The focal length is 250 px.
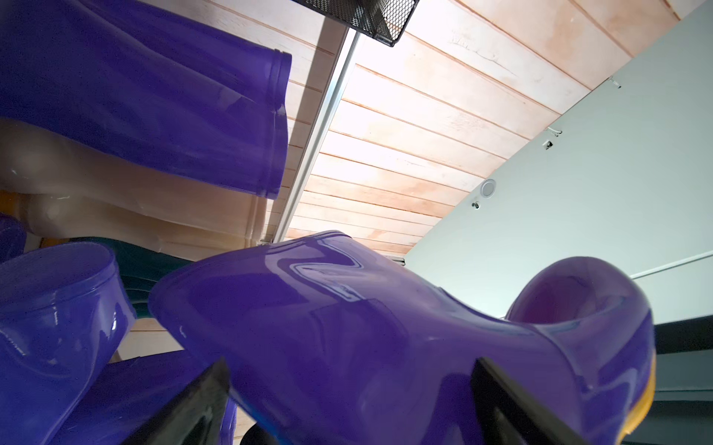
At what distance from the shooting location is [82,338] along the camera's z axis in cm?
17.4

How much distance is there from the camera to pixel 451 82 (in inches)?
19.68

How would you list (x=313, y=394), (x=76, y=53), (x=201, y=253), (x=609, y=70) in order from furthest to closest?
(x=609, y=70) > (x=201, y=253) > (x=76, y=53) > (x=313, y=394)

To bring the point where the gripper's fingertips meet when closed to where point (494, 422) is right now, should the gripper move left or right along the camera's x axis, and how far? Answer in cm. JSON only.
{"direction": "right", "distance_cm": 4.6}

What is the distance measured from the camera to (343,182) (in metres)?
0.695

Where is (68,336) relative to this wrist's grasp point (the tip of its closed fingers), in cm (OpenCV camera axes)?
(-18.9, 1.8, 7.1)

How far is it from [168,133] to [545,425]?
0.241 meters

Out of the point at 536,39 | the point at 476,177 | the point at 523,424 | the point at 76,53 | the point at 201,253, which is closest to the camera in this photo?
the point at 523,424

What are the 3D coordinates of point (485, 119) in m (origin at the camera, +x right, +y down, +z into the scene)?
(0.317, -0.236, 0.584)

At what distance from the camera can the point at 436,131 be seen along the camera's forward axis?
23.45 inches

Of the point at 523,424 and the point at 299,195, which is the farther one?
the point at 299,195

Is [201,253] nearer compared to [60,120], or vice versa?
[60,120]

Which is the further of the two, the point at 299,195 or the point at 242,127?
the point at 299,195

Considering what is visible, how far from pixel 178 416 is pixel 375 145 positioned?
1.950 ft

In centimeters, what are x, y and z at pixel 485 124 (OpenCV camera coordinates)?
(32.4, -23.2, 59.5)

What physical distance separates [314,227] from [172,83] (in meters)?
0.683

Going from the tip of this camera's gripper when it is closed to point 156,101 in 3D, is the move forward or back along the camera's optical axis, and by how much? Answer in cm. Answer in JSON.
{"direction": "forward", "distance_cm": 8.1}

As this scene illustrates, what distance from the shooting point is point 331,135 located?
0.562 meters

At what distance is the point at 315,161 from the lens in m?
0.571

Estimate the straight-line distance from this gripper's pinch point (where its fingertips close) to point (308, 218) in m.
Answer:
0.731

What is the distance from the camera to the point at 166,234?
302mm

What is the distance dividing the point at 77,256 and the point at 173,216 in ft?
0.320

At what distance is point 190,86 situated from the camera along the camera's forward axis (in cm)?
18.7

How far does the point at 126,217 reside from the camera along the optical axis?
28.6cm

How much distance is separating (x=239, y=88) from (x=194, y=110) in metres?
0.057

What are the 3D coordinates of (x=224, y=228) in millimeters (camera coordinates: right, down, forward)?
(-141, 1, 280)

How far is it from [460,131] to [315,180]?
38.0cm
